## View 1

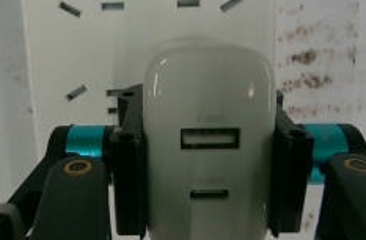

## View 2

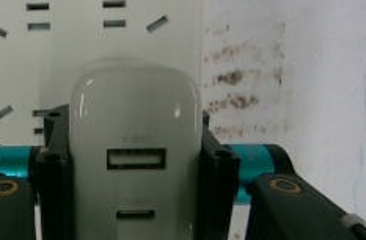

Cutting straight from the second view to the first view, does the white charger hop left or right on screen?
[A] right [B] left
A
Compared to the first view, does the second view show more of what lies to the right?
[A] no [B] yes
B
